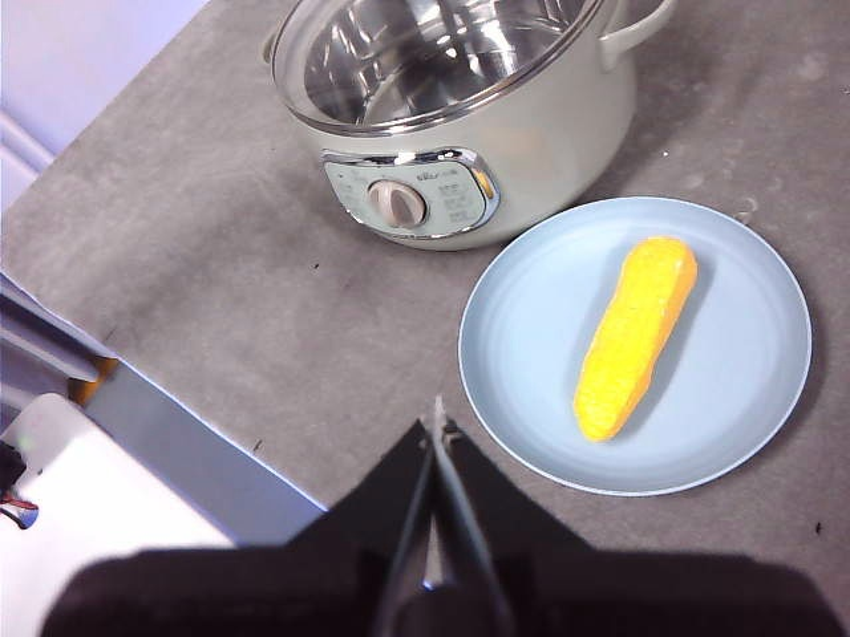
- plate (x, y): (518, 345)
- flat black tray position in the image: not in frame
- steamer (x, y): (558, 126)
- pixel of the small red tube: can't see any small red tube
